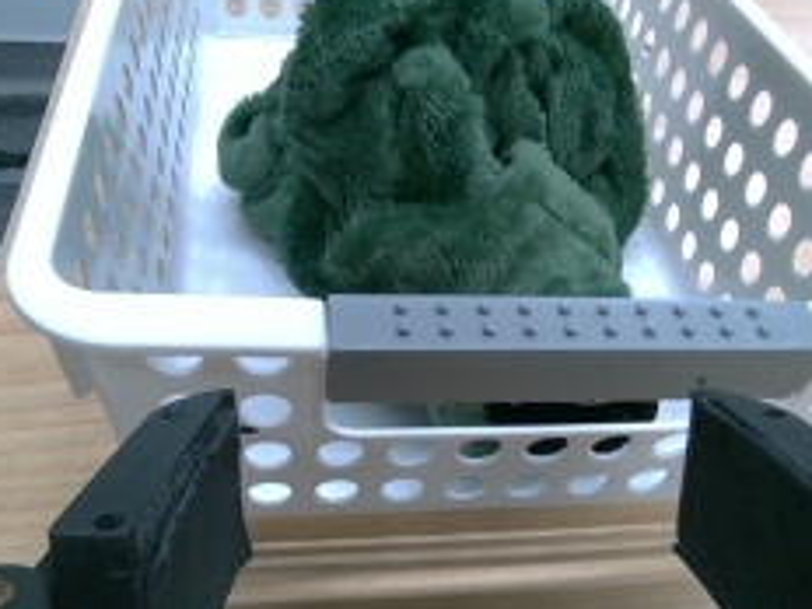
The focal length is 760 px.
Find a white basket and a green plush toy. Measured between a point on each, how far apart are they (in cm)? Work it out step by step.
White basket: at (799, 215), depth ≈ 18.3 cm
Green plush toy: at (432, 166), depth ≈ 15.7 cm
Gap in the image plane ≈ 9.1 cm
Depth gap = 18.3 − 15.7 = 2.6 cm
Straight-line distance = √(gap in the image plane² + depth gap²) = √(9.1² + 2.6²) = 9.5 cm
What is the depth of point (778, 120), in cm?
19.1
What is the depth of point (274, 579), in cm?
16.6
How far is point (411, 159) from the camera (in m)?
0.157
